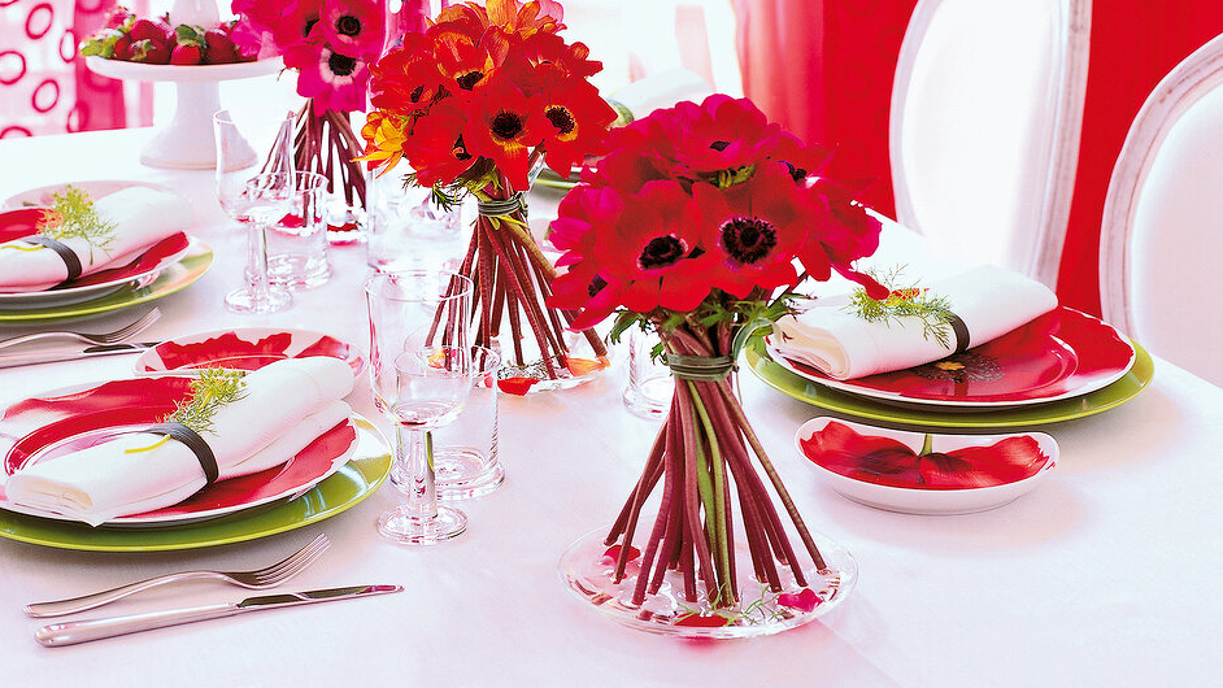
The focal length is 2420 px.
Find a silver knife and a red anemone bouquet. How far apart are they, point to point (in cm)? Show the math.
Silver knife: pixel (194, 613), depth ≈ 146.9 cm
Red anemone bouquet: pixel (704, 296), depth ≈ 142.1 cm
Difference in the image plane ≈ 36.3 cm
Depth difference = 146.9 − 142.1 = 4.8 cm
Straight-line distance = √(difference in the image plane² + depth difference²) = √(36.3² + 4.8²) = 36.6 cm
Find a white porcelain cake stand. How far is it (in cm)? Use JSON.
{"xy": [196, 13], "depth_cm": 256.1}
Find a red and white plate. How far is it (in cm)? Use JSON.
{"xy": [104, 419], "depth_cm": 166.0}
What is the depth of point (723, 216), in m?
1.43
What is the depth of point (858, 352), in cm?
175.3
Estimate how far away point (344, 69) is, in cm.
219.1
